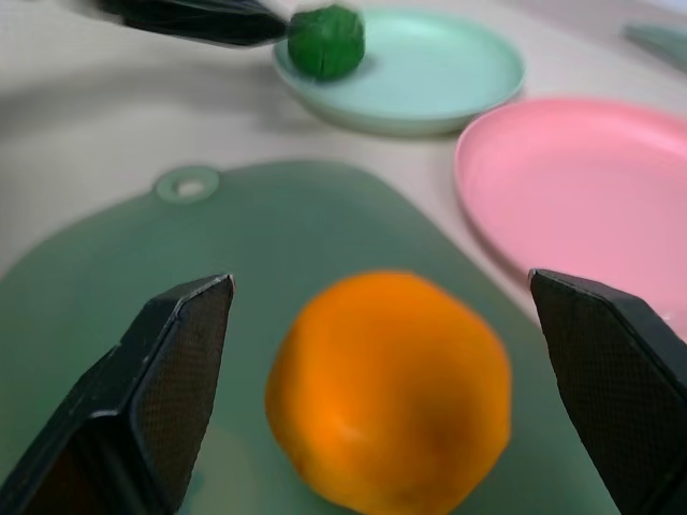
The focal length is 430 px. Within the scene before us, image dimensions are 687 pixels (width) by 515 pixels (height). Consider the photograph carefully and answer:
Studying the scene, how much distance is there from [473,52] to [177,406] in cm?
36.2

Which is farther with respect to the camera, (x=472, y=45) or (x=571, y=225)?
(x=472, y=45)

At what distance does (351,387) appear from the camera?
100 mm

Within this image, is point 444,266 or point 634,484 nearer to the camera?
point 634,484

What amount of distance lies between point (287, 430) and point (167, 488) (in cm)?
4.2

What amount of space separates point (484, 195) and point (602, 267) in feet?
0.228

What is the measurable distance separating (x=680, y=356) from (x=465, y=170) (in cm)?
20.1

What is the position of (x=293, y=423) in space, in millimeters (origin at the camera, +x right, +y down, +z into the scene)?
(-11, 40, 103)

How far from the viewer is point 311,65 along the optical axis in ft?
1.016

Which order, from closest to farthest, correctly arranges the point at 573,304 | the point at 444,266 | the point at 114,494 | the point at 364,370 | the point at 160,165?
1. the point at 114,494
2. the point at 573,304
3. the point at 364,370
4. the point at 444,266
5. the point at 160,165

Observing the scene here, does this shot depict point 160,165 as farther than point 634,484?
Yes

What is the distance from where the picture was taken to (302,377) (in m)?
0.104

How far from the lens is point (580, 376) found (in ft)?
0.261

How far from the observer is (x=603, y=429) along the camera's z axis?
0.073 metres

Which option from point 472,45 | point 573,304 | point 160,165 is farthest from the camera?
point 472,45

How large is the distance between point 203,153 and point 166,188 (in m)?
0.038

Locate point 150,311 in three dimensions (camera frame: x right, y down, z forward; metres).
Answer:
(-0.033, 0.010, 0.074)

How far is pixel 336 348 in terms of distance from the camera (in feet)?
0.349

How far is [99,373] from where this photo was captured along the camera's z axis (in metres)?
0.062

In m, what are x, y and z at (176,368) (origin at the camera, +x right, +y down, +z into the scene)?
(-0.026, 0.018, 0.069)

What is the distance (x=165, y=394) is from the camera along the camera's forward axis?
0.065 m

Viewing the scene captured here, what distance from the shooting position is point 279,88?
313mm

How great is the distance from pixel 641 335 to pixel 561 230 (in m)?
0.175
